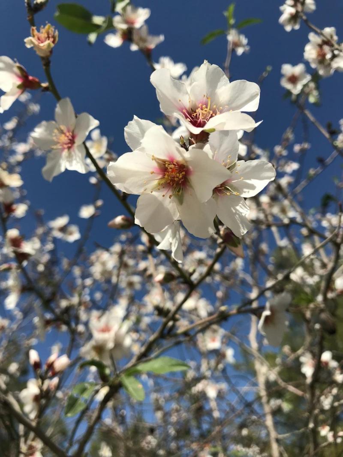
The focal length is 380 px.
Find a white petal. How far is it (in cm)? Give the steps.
Pixel: (205, 173)
Edges: (197, 149), (212, 195)
Apparent size = √((212 - 197)² + (195 - 149)²) = 48 px
Actual size ≈ 1.4 cm
Distance from the camera = focal length × actual size / apparent size = 380 × 1.4 / 48 = 11.1 cm
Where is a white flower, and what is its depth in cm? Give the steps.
Pixel: (166, 180)
Edges: (125, 139), (213, 226)
Apparent size = √((213 - 125)² + (226 - 139)²) = 124 px
Actual size ≈ 3.9 cm
Distance from the camera = focal length × actual size / apparent size = 380 × 3.9 / 124 = 12.0 cm
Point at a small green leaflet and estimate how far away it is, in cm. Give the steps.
Pixel: (159, 366)
Edges: (127, 370), (188, 365)
Apparent size = √((188 - 127)² + (370 - 365)²) = 61 px
Actual size ≈ 2.8 cm
Distance from the camera = focal length × actual size / apparent size = 380 × 2.8 / 61 = 17.4 cm
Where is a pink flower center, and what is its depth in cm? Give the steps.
Pixel: (172, 175)
Edges: (152, 156), (182, 191)
Apparent size = √((182 - 152)² + (191 - 156)²) = 46 px
Actual size ≈ 1.5 cm
Distance from the camera = focal length × actual size / apparent size = 380 × 1.5 / 46 = 12.4 cm
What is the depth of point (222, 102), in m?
0.131
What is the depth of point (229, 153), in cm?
12.1
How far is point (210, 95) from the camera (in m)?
0.130
